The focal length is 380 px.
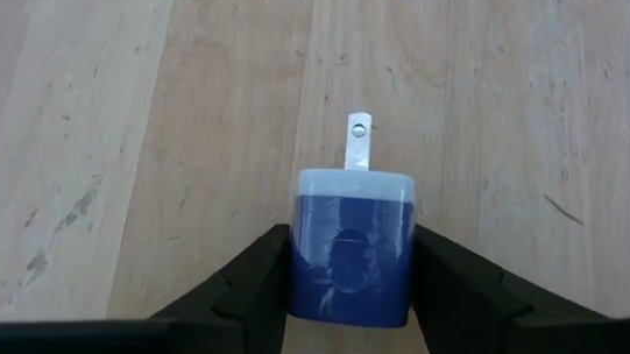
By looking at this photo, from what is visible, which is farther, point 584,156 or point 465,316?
point 584,156

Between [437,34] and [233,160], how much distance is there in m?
0.080

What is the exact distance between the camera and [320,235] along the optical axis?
7.9 centimetres

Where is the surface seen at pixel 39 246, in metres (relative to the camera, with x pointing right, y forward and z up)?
(-0.081, 0.109, -0.020)

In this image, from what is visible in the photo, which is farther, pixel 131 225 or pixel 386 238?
pixel 131 225

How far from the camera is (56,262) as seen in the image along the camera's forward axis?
108mm

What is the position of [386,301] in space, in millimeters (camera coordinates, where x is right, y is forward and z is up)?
(15, 79, -26)

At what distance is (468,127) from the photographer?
0.120 meters

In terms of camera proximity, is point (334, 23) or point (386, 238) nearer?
point (386, 238)

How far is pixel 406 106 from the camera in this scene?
121 mm

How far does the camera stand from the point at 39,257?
0.356ft

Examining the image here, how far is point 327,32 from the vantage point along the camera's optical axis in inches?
4.94

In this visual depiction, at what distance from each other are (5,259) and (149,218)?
43mm

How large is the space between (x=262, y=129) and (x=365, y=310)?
6.4 cm

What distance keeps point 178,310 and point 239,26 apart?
0.097 meters

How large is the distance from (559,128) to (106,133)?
14.4 centimetres

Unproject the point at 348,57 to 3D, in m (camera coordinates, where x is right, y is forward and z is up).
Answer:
(0.011, 0.124, 0.039)

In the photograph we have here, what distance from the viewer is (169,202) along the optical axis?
0.113m

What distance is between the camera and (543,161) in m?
0.119

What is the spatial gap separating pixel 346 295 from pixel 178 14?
0.106 meters

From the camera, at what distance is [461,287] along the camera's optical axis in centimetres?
7.1
